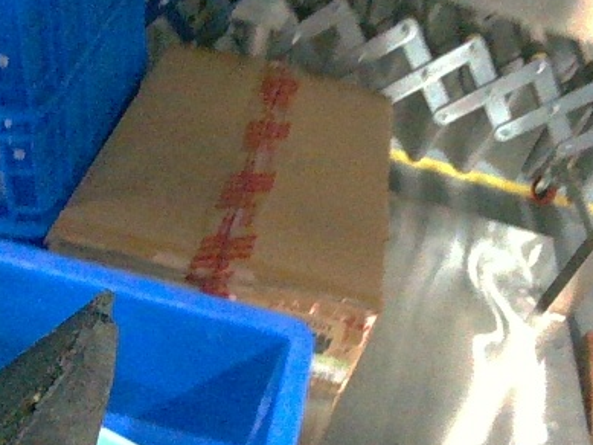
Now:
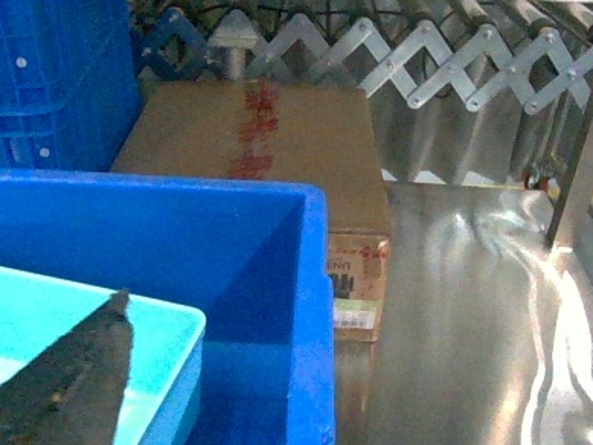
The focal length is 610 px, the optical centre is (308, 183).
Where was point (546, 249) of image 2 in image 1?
[537, 312]
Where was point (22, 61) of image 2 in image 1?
[3, 59]
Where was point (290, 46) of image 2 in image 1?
[322, 30]
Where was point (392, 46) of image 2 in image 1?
[433, 55]
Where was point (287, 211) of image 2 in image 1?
[267, 346]
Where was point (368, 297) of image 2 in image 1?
[342, 357]
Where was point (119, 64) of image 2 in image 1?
[127, 32]
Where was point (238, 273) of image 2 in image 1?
[201, 383]
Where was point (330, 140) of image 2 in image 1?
[341, 163]
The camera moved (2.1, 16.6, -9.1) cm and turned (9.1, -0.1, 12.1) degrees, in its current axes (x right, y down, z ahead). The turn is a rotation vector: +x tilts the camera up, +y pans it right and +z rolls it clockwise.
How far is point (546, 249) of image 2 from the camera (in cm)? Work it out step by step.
In image 1: (537, 312)
Lens distortion: small
Without the rotation = (537, 312) rotated by (-9.1, 0.1, -12.1) degrees = (581, 363)
Parallax in y = 363 - 249 = 114 px
Pixels from centre = 363 - 183 = 180 px
Depth = (focal length × move down - pixels from centre × move ahead) / parallax = (610 × 16.6 - 180 × (-9.1)) / 114 = (10126 - (-1638)) / 114 = 11764 / 114 = 103.2 cm
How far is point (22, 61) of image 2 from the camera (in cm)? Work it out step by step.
In image 1: (3, 59)
Lens distortion: small
Without the rotation = (3, 59) rotated by (-9.1, 0.1, -12.1) degrees = (-1, 222)
Parallax in y = 222 - 61 = 161 px
Pixels from centre = 222 - 183 = 39 px
Depth = (focal length × move down - pixels from centre × move ahead) / parallax = (610 × 16.6 - 39 × (-9.1)) / 161 = (10126 - (-354.9)) / 161 = 10480.9 / 161 = 65.1 cm
